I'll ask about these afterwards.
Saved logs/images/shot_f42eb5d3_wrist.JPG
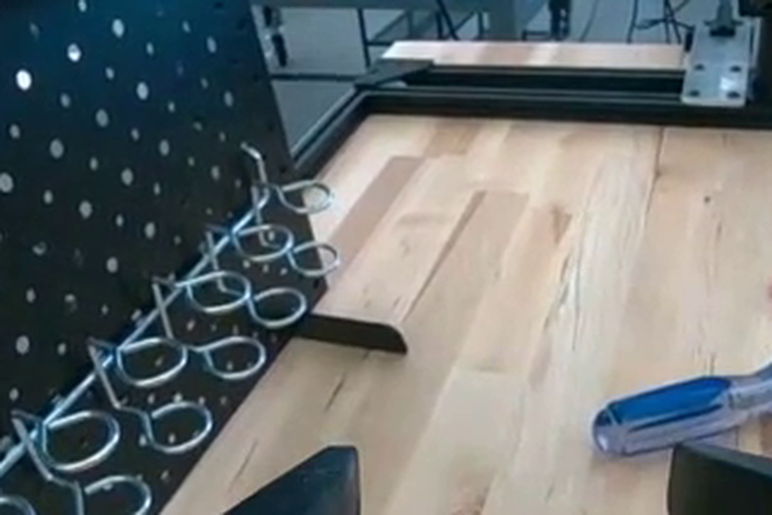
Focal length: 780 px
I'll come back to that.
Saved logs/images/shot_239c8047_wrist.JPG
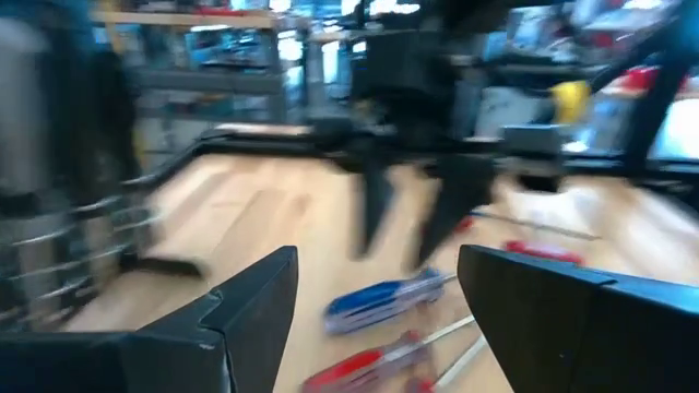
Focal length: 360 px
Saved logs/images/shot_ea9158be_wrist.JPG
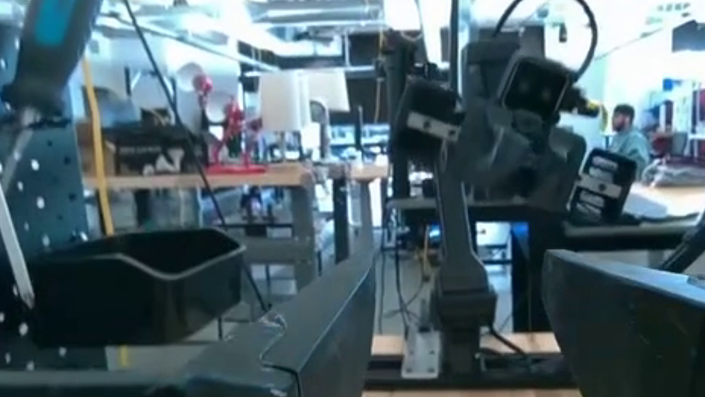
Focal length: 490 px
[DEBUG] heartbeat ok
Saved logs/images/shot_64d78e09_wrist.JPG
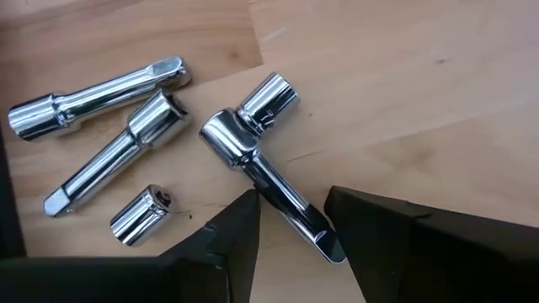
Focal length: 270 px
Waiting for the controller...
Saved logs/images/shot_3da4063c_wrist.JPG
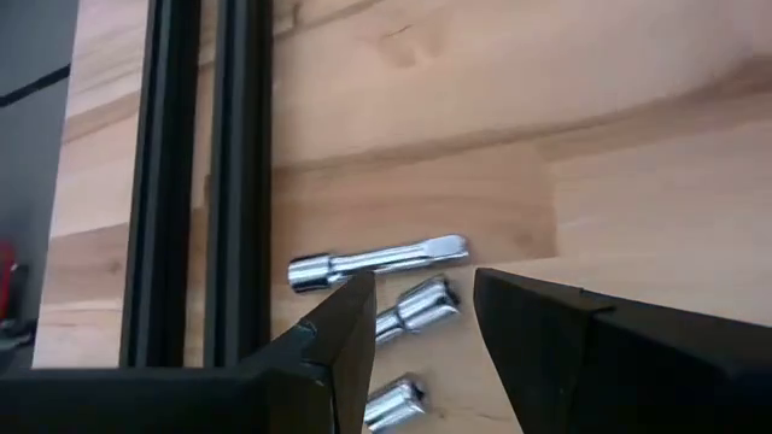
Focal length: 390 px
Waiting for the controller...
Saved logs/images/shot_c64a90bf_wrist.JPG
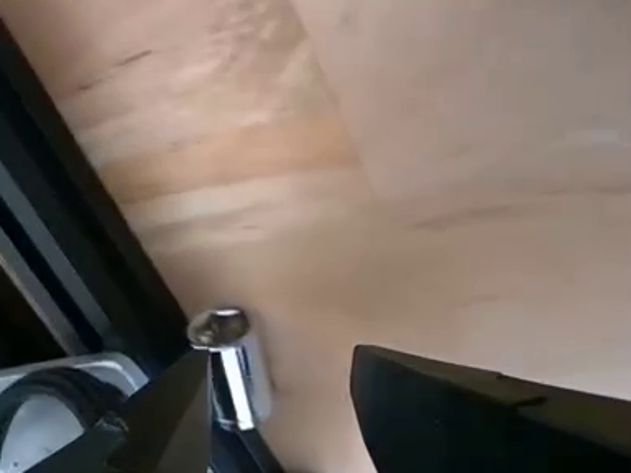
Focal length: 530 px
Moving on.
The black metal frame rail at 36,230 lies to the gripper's left.
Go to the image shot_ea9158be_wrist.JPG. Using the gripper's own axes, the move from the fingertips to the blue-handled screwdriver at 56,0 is 9.3 inches left, 2.4 inches up and 8.8 inches forward.
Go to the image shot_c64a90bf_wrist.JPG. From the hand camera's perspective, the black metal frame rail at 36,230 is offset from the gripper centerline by 1.1 inches up.
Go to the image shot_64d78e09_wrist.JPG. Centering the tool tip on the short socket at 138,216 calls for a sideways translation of 2.4 inches left.
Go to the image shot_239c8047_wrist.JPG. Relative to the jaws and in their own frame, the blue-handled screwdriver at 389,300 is 0.8 inches right, 4.8 inches down and 5.9 inches forward.
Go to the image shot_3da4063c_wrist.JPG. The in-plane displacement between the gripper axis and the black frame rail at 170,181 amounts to 5.0 inches left and 0.2 inches up.
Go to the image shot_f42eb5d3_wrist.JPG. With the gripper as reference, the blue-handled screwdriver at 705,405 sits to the right.
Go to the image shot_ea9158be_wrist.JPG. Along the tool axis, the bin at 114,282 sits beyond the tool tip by 5.5 inches.
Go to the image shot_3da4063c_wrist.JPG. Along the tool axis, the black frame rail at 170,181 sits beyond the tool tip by 4.1 inches.
